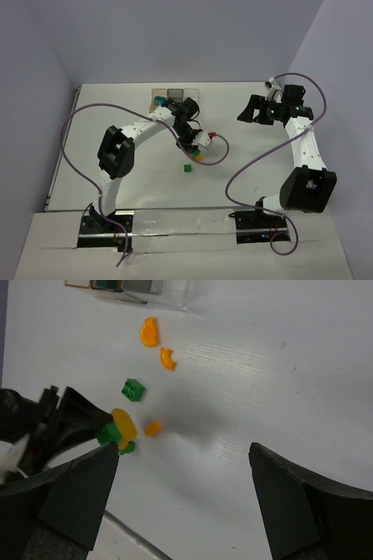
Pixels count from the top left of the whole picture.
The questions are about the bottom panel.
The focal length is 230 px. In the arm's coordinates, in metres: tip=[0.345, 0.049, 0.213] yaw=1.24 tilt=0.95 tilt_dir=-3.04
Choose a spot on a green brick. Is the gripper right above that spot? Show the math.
Green brick: at (133, 390)
Going straight down, the gripper lands at: (261, 426)
Error right in the picture ≈ -0.221 m
Error up in the picture ≈ 0.058 m
Picture right, in the arm's axes = (cos(yaw), sin(yaw)) = (cos(1.24), sin(1.24)) = (0.325, 0.946)
Picture up, in the arm's axes = (-sin(yaw), cos(yaw)) = (-0.946, 0.325)
Move = error right × picture right + error up × picture up = -0.221 × (0.325, 0.946) + 0.058 × (-0.946, 0.325) = (-0.127, -0.190) m
New position = tip + move = (0.345, 0.049) + (-0.127, -0.190) = (0.218, -0.141) m
Distance to move = √((-0.127)² + (-0.190)²) = 0.229 m
Lined up (within 0.02 m)? 0.229 ≥ 0.02, so no
